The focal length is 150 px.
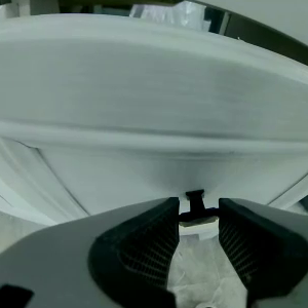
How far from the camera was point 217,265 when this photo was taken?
527 mm

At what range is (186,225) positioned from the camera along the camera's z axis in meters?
0.104

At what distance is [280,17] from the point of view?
49 millimetres

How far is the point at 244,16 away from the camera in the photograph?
5.6cm

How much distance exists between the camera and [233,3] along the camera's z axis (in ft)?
0.169

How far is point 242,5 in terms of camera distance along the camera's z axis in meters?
0.051

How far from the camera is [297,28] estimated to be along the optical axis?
51 millimetres
